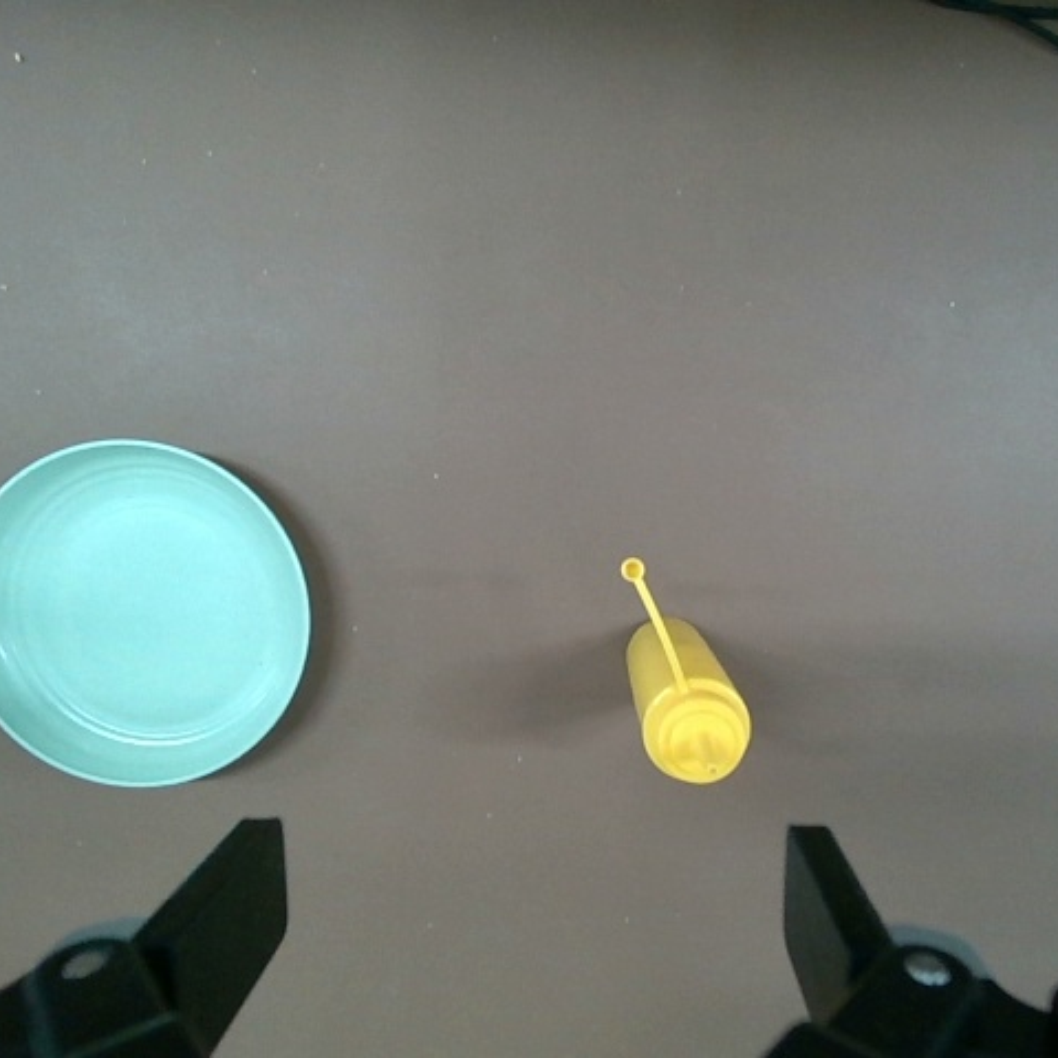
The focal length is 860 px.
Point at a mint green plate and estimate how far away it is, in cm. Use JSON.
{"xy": [131, 600], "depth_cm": 49.5}
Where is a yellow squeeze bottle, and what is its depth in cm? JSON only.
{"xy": [693, 715], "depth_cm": 36.5}
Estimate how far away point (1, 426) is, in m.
0.489
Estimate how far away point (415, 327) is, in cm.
48.8
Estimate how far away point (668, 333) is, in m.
0.492
